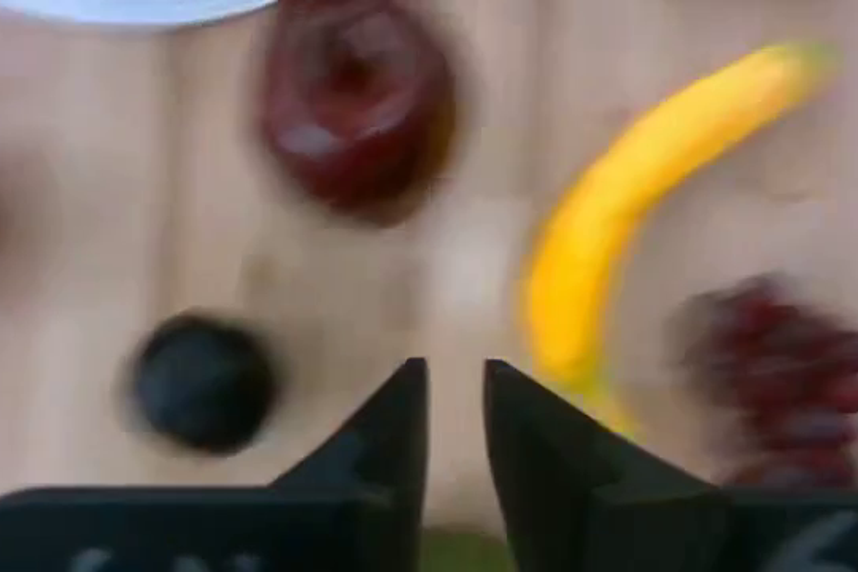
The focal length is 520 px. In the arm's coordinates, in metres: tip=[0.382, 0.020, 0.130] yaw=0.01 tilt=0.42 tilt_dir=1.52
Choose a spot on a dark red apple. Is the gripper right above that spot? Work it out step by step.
Dark red apple: pixel (358, 96)
Where the gripper would land: (425, 353)
Offset right in the picture ≈ -0.024 m
Offset up in the picture ≈ 0.076 m
Picture right, in the arm's axes = (cos(yaw), sin(yaw)) = (cos(0.01), sin(0.01)) = (1.000, 0.010)
Picture up, in the arm's axes = (-sin(yaw), cos(yaw)) = (-0.010, 1.000)
Move = offset right * picture right + offset up * picture up = -0.024 * (1.000, 0.010) + 0.076 * (-0.010, 1.000) = (-0.025, 0.076) m
New position = tip + move = (0.382, 0.020) + (-0.025, 0.076) = (0.357, 0.096) m
Length of the move = sqrt((-0.025)^2 + 0.076^2) = 0.080 m
Lined up (within 0.02 m)? 0.080 >= 0.02, so no
